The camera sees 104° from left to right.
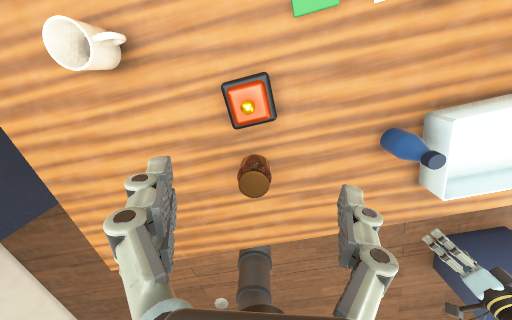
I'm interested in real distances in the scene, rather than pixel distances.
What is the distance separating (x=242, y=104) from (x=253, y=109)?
23mm

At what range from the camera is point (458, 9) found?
0.387 m

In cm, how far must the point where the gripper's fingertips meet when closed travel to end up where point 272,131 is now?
36.3

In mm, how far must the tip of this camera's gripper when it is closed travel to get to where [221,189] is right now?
436

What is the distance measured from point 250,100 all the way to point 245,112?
25mm

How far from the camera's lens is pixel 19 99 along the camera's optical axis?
0.476 m

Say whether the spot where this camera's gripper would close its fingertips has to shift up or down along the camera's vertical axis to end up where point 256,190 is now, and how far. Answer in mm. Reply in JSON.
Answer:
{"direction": "down", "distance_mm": 49}

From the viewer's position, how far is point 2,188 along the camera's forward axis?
42.38 inches

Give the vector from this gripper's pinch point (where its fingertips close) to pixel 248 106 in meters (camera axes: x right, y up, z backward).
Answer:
(-0.015, 0.123, -0.234)

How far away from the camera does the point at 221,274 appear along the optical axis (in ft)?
5.894

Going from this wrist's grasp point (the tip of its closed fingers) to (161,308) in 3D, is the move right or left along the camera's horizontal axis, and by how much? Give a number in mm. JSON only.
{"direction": "left", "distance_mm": 25}

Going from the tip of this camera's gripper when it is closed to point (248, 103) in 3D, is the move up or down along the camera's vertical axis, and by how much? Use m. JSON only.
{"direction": "up", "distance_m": 0.128}

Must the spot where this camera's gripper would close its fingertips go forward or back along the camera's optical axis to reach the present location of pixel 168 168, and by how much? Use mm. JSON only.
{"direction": "back", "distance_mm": 22}

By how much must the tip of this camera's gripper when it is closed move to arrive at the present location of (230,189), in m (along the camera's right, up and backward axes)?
(-0.073, -0.063, -0.420)

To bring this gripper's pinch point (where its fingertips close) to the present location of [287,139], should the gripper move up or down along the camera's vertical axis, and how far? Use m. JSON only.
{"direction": "up", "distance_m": 0.073}

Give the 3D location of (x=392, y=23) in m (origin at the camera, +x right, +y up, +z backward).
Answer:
(0.273, 0.273, -0.398)

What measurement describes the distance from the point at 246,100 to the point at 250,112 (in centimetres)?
2.4

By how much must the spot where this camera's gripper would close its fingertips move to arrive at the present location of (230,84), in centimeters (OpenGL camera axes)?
(-5.6, 18.5, -28.7)

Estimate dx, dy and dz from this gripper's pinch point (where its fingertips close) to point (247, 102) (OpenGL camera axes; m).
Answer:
(-0.017, 0.130, -0.234)

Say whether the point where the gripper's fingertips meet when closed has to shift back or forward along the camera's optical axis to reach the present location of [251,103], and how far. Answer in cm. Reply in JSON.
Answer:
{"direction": "forward", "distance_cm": 23.5}
